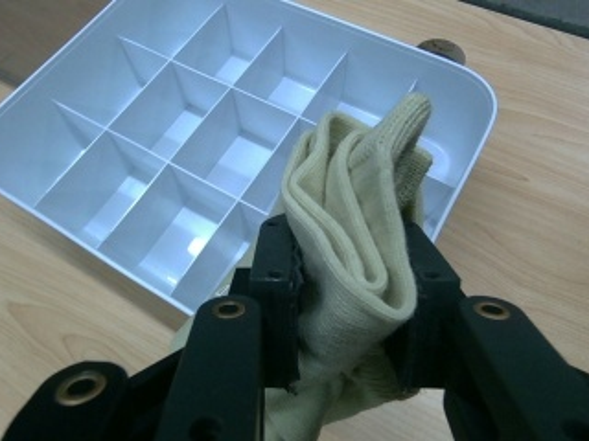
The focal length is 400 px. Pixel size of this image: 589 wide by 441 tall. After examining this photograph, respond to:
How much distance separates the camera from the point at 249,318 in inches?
2.68

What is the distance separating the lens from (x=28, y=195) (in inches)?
12.67

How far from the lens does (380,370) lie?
9.0 centimetres

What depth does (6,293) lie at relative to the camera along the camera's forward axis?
0.313 metres

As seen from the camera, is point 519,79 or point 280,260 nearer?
point 280,260

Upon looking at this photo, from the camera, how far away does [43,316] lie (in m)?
0.303

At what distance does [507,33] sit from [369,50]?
0.603ft

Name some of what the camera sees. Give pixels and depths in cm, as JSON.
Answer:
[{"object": "tray", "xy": [24, 120], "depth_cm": 30.5}]

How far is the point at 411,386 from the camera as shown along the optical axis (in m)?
0.080

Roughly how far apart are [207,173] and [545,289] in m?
0.278

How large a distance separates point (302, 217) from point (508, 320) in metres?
0.043

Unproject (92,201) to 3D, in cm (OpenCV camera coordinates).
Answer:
(-16.2, -1.6, 32.4)

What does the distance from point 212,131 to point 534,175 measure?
0.267 meters

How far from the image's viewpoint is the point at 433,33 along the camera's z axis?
0.400 meters

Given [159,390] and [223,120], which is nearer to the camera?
[159,390]

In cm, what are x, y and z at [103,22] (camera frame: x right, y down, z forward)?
(-15.4, -16.1, 32.5)

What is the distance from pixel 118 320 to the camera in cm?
29.8

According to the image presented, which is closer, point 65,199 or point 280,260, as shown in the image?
point 280,260
